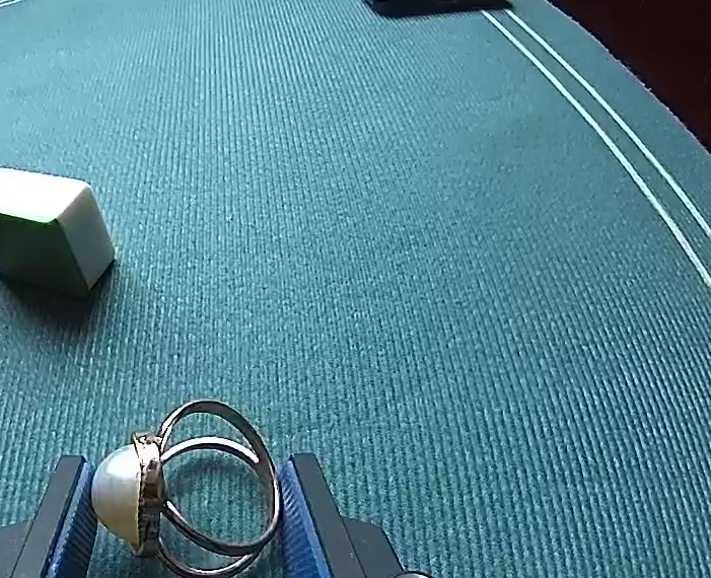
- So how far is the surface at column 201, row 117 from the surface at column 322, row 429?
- around 14.6 centimetres
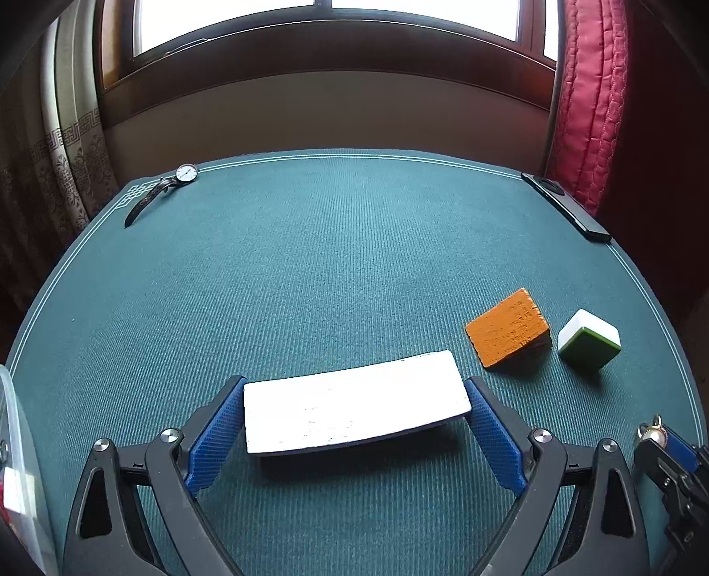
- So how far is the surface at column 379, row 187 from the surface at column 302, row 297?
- around 16.4 centimetres
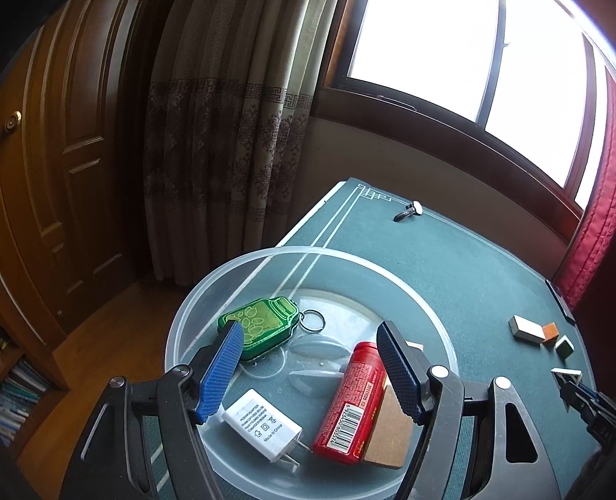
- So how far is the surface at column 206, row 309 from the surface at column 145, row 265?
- around 117.5 centimetres
